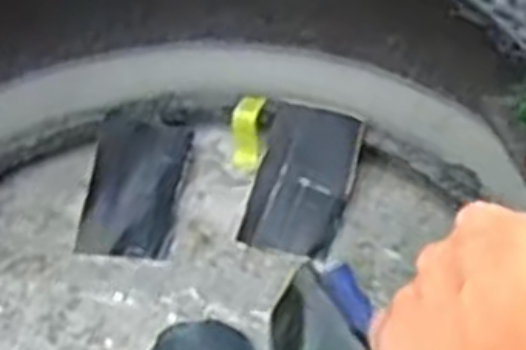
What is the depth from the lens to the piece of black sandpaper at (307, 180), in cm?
85.1
